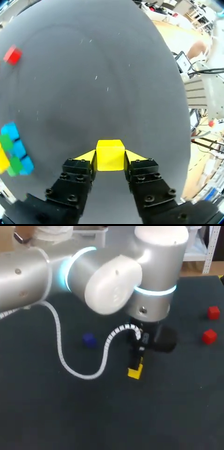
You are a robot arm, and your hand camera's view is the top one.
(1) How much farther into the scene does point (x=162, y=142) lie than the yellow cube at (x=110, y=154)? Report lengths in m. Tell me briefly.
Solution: 0.075 metres more distance.
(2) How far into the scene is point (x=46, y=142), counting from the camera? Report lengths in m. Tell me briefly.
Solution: Somewhere near 0.141 metres.
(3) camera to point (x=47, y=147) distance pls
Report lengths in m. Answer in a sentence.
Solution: I'd estimate 0.141 metres.
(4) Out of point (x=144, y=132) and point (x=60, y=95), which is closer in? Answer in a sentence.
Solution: It looks like point (x=60, y=95) is nearer.
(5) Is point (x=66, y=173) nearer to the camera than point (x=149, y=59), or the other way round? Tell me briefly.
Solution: point (x=66, y=173)
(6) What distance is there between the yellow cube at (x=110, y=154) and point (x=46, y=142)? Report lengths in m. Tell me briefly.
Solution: About 0.124 metres apart.
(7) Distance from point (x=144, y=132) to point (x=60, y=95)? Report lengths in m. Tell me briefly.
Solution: Around 0.157 metres, point to point.
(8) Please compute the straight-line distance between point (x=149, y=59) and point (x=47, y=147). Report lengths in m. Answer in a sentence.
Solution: The distance is about 0.254 metres.
